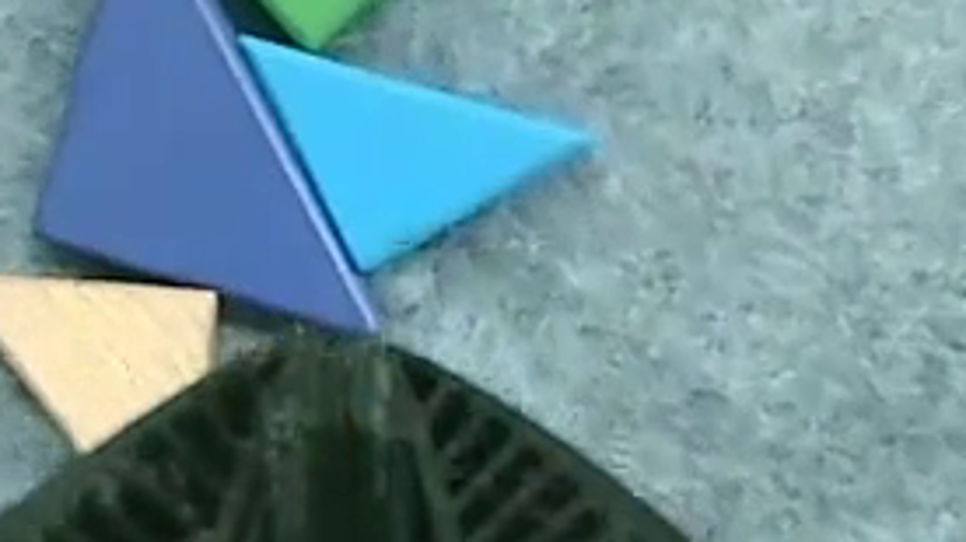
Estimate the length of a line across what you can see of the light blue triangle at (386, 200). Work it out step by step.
Physical span ≈ 2.4 cm
Endpoints: (368, 269), (418, 84)
Span in pixels = √((418 - 368)² + (269 - 84)²) = 192 px
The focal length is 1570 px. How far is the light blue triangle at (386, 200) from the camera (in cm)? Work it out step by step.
Depth = focal length · physical span / span in pixels = 1570 · 2.4 / 192 = 19.6 cm
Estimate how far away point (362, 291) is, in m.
0.199
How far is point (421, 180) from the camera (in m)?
0.198
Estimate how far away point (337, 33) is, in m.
0.201
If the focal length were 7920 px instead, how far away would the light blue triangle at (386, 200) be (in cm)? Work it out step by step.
Depth = focal length · physical span / span in pixels = 7920 · 2.4 / 192 = 99.0 cm
